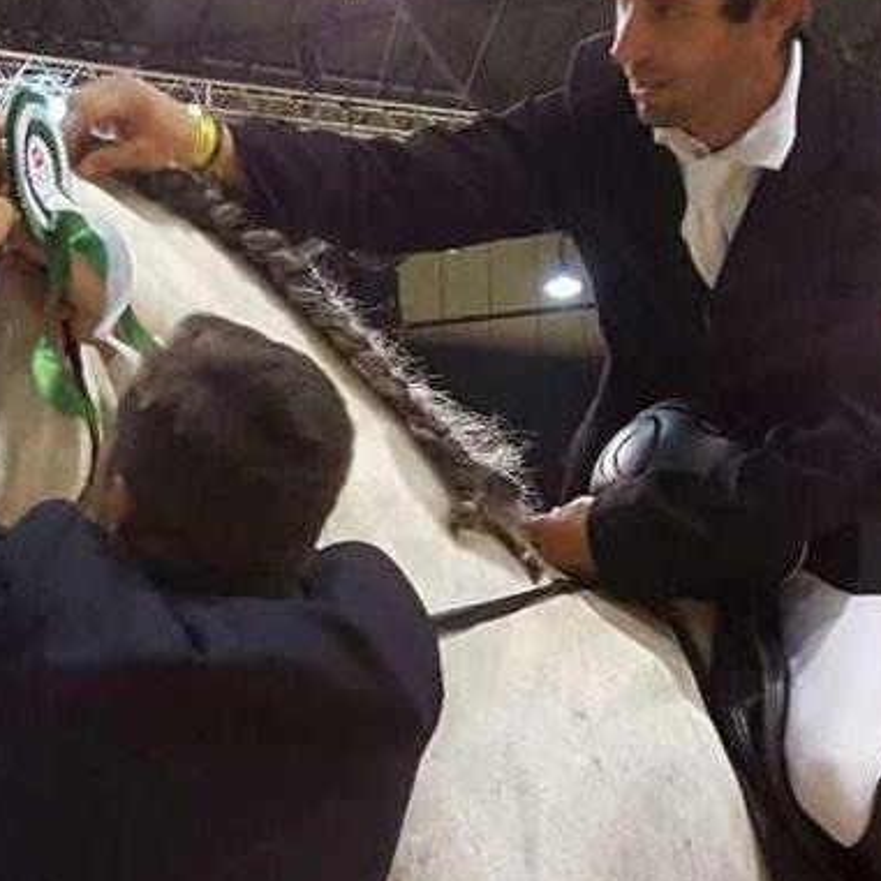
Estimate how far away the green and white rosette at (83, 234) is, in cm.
192.7
